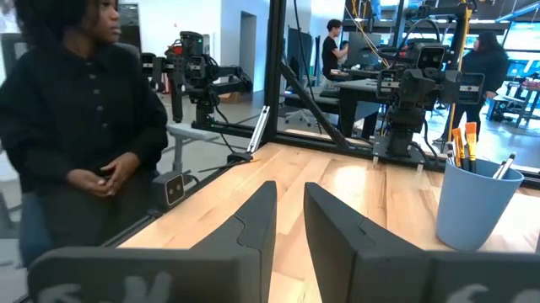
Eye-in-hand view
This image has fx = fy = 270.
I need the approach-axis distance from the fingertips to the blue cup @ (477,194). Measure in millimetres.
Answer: 217 millimetres
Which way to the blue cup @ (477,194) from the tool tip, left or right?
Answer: right
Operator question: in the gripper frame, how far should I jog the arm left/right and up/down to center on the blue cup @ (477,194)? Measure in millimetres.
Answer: right: 263 millimetres and down: 120 millimetres
